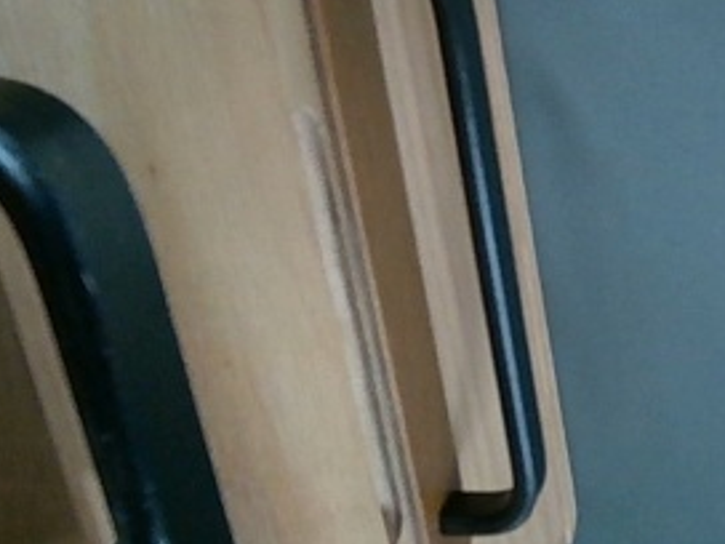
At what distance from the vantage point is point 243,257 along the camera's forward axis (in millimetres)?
222

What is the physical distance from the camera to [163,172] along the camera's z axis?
0.20 m

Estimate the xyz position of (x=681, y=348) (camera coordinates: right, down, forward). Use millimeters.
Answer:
(127, 31, 403)

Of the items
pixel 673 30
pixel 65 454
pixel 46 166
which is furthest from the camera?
pixel 673 30

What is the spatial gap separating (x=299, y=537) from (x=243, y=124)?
0.09 metres

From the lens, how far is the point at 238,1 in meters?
0.22

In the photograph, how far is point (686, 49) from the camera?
35.3cm

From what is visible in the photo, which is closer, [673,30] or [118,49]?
[118,49]

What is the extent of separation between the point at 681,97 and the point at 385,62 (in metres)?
0.14

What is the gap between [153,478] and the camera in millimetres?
134

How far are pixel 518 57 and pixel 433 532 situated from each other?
179mm

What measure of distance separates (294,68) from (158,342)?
0.389 feet

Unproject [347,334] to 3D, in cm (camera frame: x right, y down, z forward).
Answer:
(-0.3, 1.5, 26.2)

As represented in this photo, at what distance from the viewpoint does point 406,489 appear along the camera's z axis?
290mm

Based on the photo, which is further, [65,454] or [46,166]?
[65,454]

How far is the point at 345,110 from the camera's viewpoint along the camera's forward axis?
0.26m

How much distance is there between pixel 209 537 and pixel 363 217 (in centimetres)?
13.0

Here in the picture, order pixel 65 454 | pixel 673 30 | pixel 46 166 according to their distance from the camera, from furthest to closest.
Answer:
pixel 673 30, pixel 65 454, pixel 46 166

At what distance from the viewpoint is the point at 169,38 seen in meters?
0.20

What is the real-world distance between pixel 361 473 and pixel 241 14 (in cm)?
11.6

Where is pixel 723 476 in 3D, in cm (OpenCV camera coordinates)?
(15.0, 8.6, 41.8)

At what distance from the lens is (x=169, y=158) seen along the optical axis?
19.9 cm
